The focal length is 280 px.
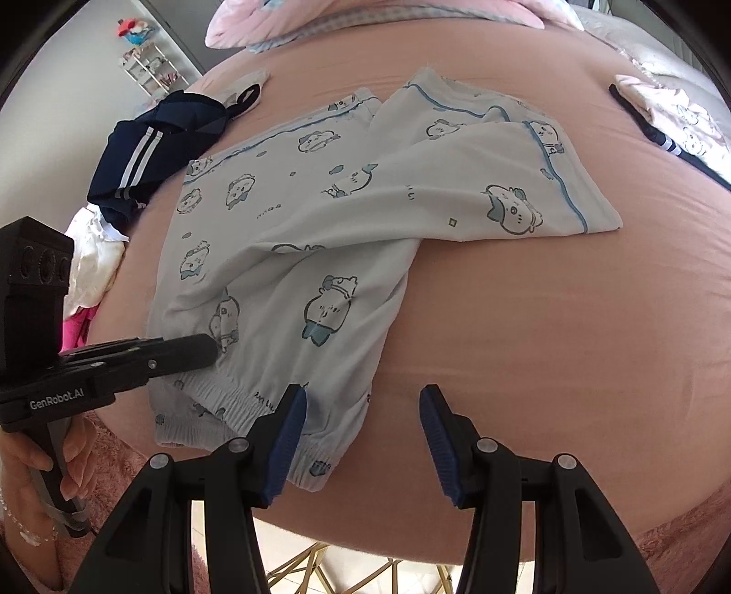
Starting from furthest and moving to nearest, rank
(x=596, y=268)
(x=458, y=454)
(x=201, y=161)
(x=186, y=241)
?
(x=201, y=161) > (x=186, y=241) > (x=596, y=268) > (x=458, y=454)

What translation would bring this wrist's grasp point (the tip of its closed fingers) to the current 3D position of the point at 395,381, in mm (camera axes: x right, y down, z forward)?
(13, -6, 4)

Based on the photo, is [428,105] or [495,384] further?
[428,105]

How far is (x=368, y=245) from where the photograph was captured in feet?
0.482

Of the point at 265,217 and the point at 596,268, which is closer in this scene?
the point at 596,268

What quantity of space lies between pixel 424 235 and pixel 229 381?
13.5 cm

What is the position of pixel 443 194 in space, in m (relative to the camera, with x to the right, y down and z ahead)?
(0.042, -0.067, 0.139)

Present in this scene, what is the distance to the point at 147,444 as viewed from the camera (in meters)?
0.170

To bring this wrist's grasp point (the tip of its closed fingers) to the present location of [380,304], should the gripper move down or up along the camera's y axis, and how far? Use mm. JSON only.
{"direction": "up", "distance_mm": 43}

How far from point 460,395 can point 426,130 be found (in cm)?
19.3

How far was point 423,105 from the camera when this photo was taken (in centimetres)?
19.4

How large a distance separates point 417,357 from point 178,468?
0.112 m

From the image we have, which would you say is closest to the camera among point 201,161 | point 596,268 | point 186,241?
point 596,268

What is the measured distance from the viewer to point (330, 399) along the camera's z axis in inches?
4.96

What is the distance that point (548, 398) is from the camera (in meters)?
0.108

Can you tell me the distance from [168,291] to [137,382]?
0.428ft

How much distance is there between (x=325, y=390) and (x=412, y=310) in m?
0.058

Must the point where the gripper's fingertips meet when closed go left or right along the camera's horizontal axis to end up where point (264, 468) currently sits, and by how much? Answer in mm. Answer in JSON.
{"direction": "left", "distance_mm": 30}

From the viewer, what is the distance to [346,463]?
0.126m

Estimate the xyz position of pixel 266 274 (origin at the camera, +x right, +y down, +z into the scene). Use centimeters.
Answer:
(-5.7, -2.5, 15.4)

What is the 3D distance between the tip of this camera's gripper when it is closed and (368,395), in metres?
0.001

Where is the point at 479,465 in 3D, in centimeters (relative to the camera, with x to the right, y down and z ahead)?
(3.3, 4.3, 6.9)

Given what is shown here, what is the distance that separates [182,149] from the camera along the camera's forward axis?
0.967 ft

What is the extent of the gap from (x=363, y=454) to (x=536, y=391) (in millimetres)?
88

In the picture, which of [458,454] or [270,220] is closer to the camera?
[458,454]

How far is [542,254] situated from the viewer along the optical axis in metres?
0.130

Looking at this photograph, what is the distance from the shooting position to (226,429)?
0.460 feet
